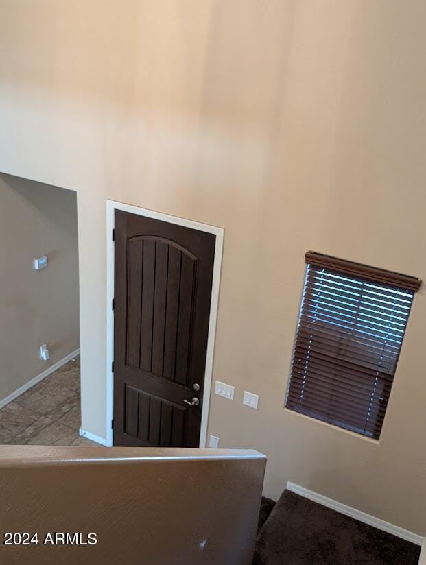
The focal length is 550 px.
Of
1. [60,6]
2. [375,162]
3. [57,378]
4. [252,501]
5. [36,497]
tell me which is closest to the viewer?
[36,497]

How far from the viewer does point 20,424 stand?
5.55 meters

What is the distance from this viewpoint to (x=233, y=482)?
1.99 meters

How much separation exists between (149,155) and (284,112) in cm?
110

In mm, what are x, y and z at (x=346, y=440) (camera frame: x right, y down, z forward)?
(965, 1147, 3988)

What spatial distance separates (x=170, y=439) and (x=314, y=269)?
2.18m

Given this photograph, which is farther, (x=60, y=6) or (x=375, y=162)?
(x=60, y=6)

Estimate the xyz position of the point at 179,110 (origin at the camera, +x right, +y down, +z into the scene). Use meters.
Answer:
(-0.23, -1.20, 3.81)

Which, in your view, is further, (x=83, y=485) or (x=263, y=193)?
(x=263, y=193)

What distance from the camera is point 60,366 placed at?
650 cm

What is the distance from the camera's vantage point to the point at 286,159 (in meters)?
3.56

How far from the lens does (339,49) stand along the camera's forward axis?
3178 millimetres

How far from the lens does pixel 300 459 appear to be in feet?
13.9

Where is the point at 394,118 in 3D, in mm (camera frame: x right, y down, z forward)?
(1045, -941, 3162)

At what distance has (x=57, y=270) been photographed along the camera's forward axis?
611cm

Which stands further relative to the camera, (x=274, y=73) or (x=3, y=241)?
(x=3, y=241)

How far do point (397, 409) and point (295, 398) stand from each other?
76 cm

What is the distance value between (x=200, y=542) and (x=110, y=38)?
3.38m

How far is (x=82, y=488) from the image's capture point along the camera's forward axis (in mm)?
1371

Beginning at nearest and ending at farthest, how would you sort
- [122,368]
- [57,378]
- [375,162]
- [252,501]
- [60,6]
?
[252,501]
[375,162]
[60,6]
[122,368]
[57,378]

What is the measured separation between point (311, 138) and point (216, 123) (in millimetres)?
678

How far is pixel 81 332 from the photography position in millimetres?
5043

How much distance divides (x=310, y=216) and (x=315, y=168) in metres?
0.31
